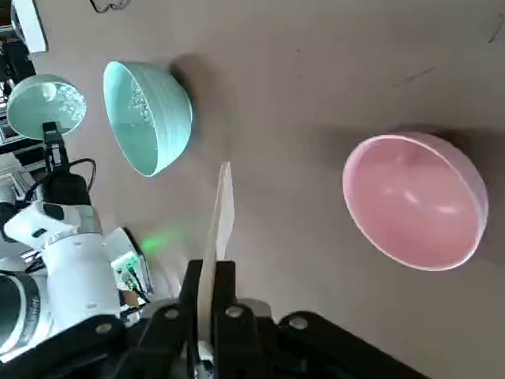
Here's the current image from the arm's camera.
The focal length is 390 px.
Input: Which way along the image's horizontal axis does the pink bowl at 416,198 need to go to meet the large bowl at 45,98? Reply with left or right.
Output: left
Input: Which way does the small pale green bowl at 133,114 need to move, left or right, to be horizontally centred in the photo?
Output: right
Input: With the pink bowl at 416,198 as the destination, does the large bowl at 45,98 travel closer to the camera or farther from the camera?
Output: closer
